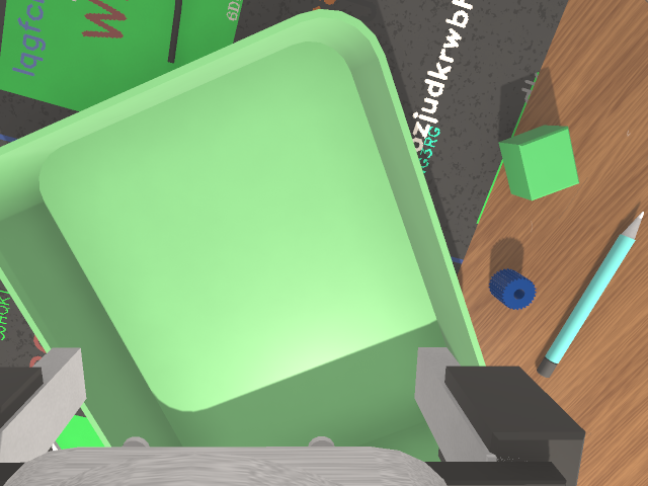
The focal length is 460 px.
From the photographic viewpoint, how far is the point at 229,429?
337mm

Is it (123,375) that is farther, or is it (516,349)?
(516,349)

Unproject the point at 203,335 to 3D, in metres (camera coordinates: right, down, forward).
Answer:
(-0.084, 0.064, 0.314)

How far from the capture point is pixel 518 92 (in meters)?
0.30

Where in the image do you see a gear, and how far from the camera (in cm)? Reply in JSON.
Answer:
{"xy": [512, 289], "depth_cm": 31.4}

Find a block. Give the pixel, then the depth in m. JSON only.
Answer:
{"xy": [540, 162], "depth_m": 0.284}

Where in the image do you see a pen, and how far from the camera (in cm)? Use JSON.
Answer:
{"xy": [589, 298], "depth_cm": 33.5}

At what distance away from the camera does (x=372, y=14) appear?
275mm

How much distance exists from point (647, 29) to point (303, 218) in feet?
0.78

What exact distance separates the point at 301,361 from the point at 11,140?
237mm

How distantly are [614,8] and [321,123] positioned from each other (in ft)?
0.61

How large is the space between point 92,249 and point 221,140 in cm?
11.1

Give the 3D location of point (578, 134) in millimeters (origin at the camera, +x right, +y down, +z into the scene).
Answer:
(161, -69, 311)

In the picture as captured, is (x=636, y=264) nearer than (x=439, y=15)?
No

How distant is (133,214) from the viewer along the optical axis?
0.29m

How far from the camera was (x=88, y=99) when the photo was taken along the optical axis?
0.876 feet

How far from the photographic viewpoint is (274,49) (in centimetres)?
25.5

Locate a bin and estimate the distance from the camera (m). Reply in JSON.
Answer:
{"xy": [235, 248], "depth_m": 0.300}

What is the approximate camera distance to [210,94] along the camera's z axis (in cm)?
27.2

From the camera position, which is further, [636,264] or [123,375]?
[636,264]

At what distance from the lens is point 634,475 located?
15.52 inches
